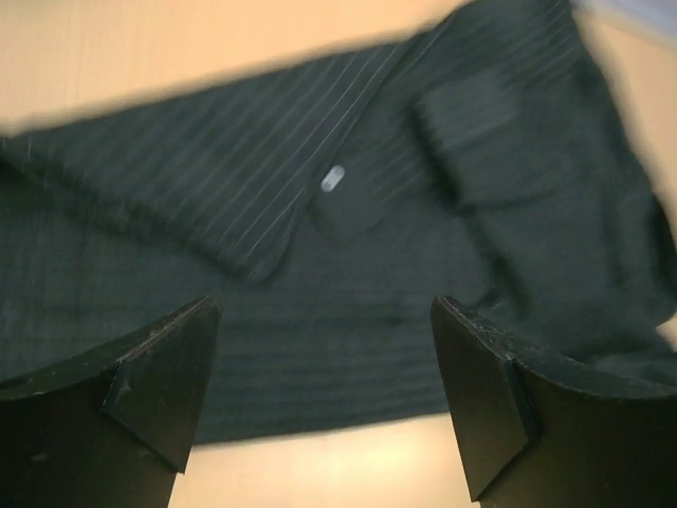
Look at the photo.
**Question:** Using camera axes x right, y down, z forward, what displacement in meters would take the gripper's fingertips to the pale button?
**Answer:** (-0.001, -0.081, 0.179)

